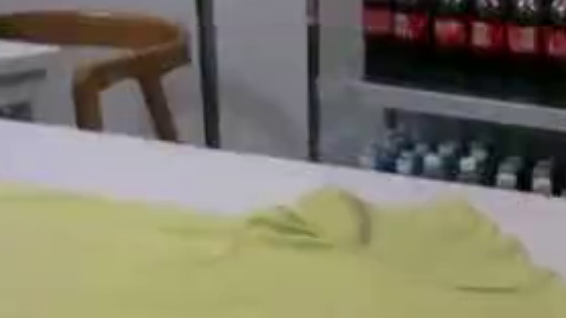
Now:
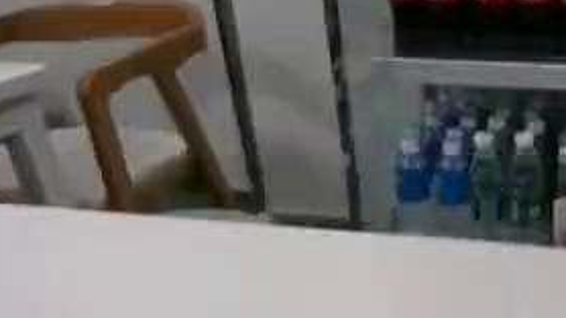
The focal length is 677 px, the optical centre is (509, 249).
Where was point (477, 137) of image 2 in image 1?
[428, 158]
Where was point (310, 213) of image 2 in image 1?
hidden
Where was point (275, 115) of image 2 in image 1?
[244, 131]
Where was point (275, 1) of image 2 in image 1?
[256, 31]
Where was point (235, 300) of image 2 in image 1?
[239, 190]
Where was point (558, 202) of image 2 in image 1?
hidden
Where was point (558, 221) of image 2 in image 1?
hidden
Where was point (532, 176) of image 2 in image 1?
hidden
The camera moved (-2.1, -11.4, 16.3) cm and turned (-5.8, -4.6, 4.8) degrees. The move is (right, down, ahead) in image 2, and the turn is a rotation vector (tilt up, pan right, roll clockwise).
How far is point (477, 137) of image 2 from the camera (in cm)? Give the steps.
Same point in image 1: (428, 158)
Lens distortion: small
Corrected for the turn = (428, 158) rotated by (5.8, 4.6, -4.8) degrees = (471, 93)
Shift in y = 93 - 137 = -44 px
Pixels from centre = 93 - 249 = -156 px
Depth = (focal length · move down - pixels from centre · move ahead) / shift = (677 · (-11.4) - (-156) · 16.3) / (-44) = (-7717.8 - (-2542.8)) / (-44) = -5175 / (-44) = 117.6 cm
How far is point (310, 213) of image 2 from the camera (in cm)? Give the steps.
Same point in image 1: hidden, so can't triangulate
Depth by eye ≈ 201.1 cm
